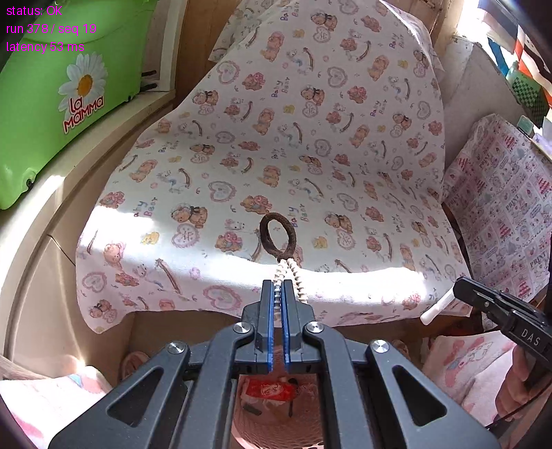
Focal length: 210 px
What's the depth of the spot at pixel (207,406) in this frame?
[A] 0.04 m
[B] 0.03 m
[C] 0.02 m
A

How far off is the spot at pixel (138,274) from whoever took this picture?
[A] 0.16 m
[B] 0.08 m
A

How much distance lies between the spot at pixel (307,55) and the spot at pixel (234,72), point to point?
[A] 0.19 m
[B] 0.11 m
B

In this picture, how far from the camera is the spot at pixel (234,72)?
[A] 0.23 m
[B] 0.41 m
A

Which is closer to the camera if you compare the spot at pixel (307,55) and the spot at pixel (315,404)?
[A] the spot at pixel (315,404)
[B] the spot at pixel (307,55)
B

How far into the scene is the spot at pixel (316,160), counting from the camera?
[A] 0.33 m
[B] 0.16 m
A

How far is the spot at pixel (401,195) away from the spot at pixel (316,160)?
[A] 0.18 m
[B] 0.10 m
A

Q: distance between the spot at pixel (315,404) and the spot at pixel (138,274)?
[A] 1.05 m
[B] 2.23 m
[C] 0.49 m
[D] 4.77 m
C

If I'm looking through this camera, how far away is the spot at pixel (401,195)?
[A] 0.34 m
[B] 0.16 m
A

